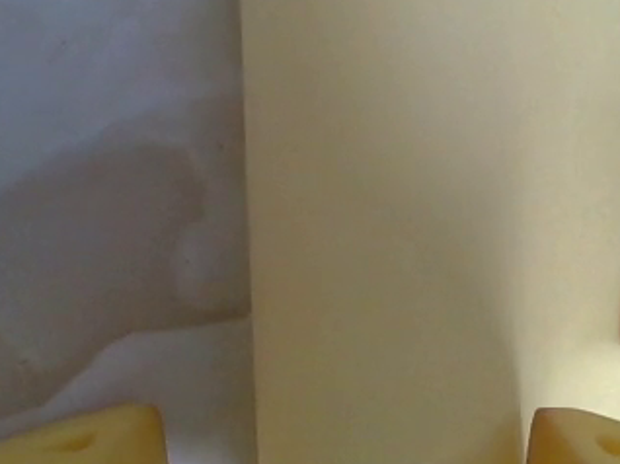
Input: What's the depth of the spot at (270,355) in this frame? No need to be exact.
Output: Approximately 9 cm
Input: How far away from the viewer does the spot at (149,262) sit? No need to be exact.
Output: Approximately 9 cm
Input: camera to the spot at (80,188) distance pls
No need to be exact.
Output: Approximately 9 cm
